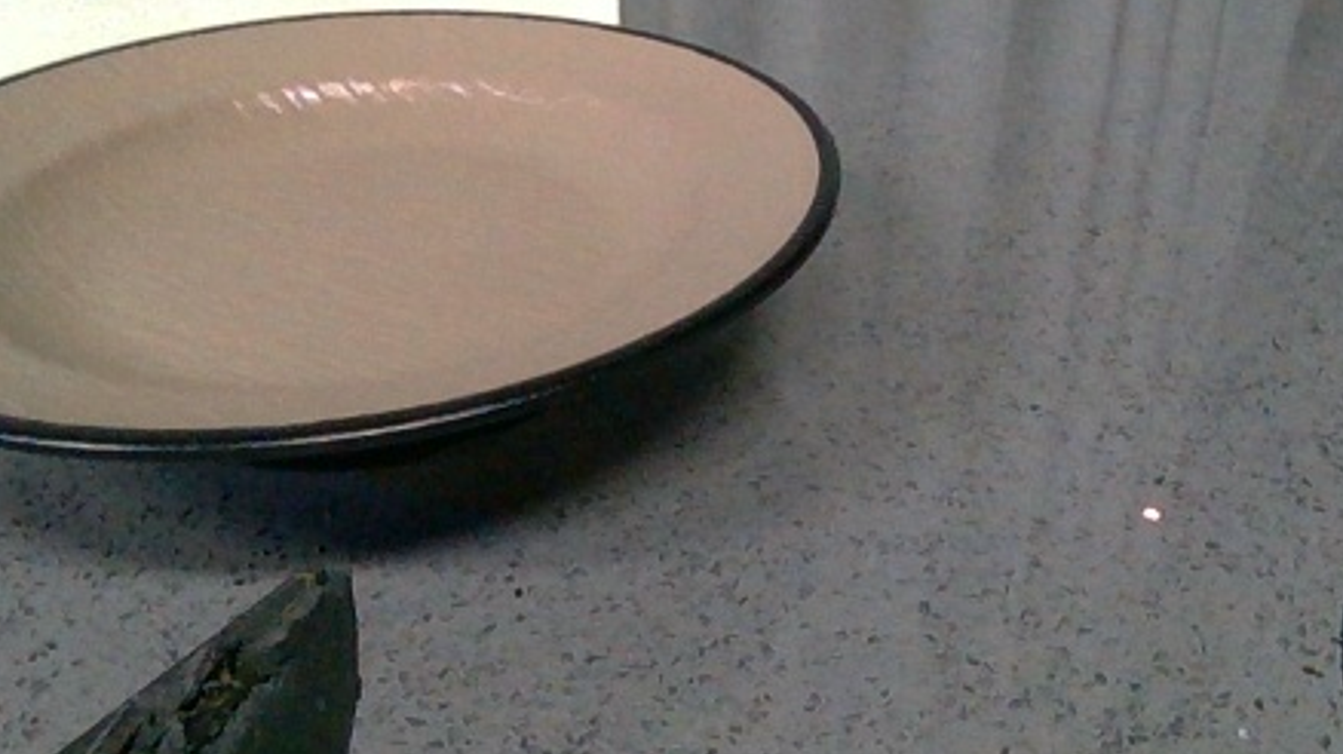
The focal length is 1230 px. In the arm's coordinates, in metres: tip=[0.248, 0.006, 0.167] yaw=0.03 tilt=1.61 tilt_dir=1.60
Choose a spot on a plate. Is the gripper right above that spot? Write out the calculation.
Plate: pixel (351, 228)
Spot straight below the gripper: below the picture
Gap right in the picture ~ -0.106 m
Gap up in the picture ~ 0.210 m
Picture right, in the arm's axes = (cos(yaw), sin(yaw)) = (cos(0.03), sin(0.03)) = (1.000, 0.030)
Picture up, in the arm's axes = (-sin(yaw), cos(yaw)) = (-0.030, 1.000)
Move = gap right * picture right + gap up * picture up = -0.106 * (1.000, 0.030) + 0.210 * (-0.030, 1.000) = (-0.112, 0.207) m
Target = tip + move = (0.248, 0.006) + (-0.112, 0.207) = (0.136, 0.213) m
Length of the move = sqrt((-0.112)**2 + 0.207**2) = 0.235 m
Lined up (within 0.02 m)? 0.235 >= 0.02, so no
